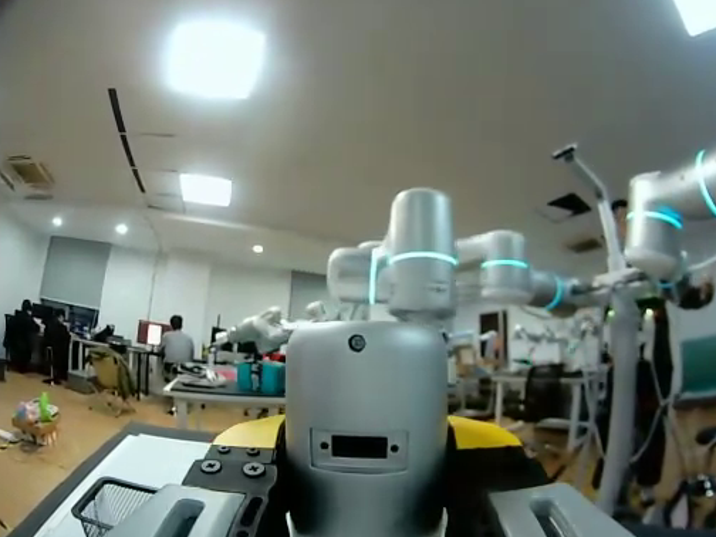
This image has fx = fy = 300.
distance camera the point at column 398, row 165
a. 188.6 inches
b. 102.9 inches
b. 102.9 inches

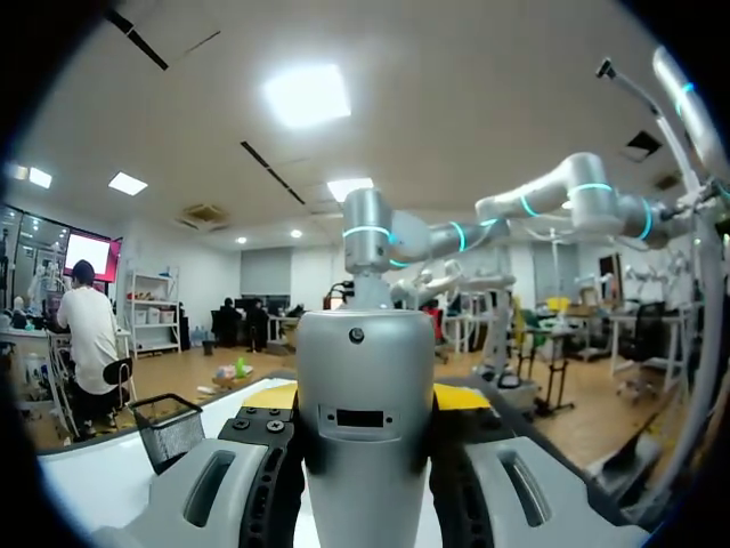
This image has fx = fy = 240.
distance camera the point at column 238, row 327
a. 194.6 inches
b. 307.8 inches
a. 194.6 inches

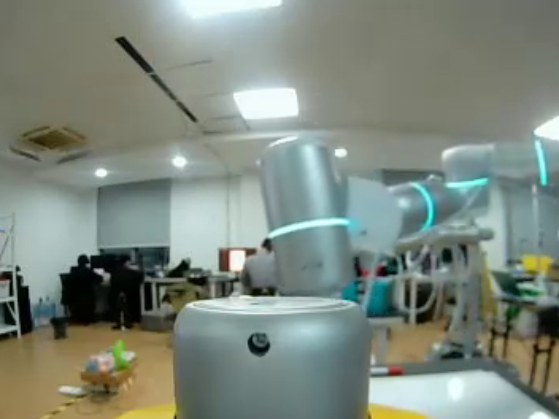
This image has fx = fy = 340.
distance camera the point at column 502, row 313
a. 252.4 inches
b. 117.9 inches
b. 117.9 inches

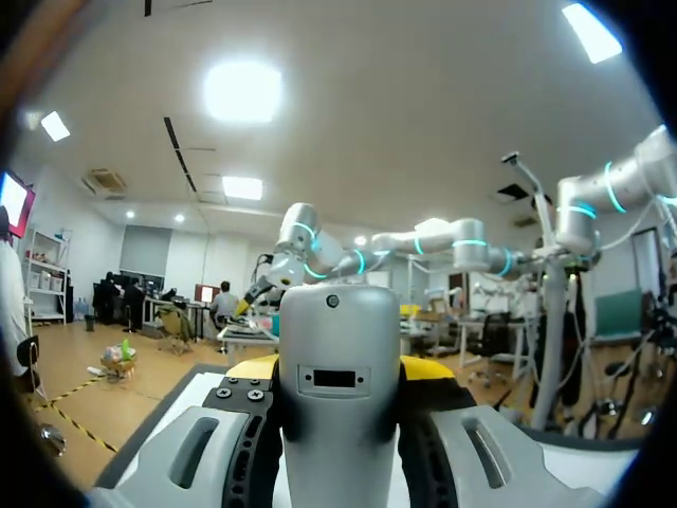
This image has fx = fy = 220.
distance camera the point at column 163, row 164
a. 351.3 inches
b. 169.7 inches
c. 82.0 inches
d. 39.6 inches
c. 82.0 inches

